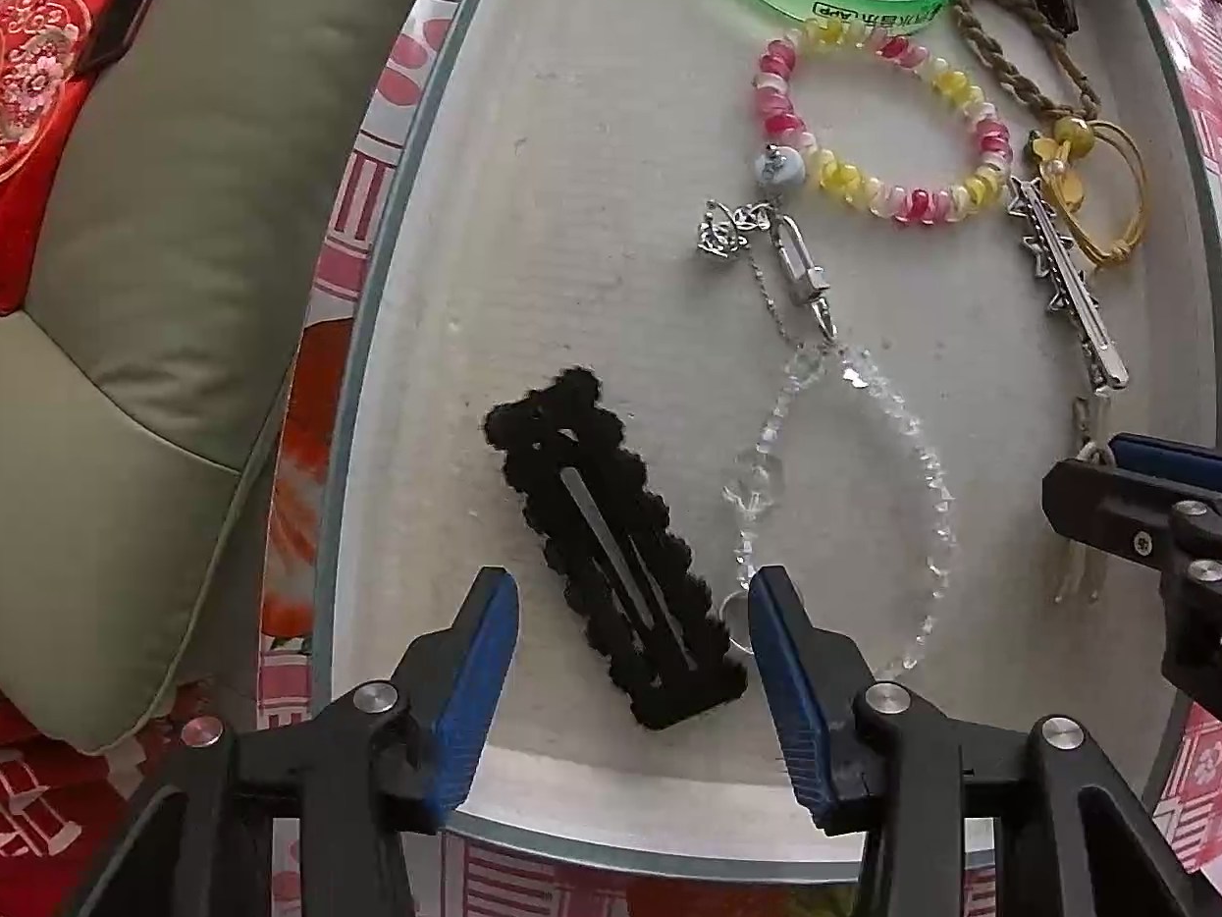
gripper aperture needed for the black hair clip near [585, 493]? Answer in a sentence.
=> For the black hair clip near [585, 493], the width is 0.026 meters.
What would the black hair clip near [585, 493] measure tip to tip? Answer in a sentence.
=> The estimate for the length of the black hair clip near [585, 493] is 0.081 meters.
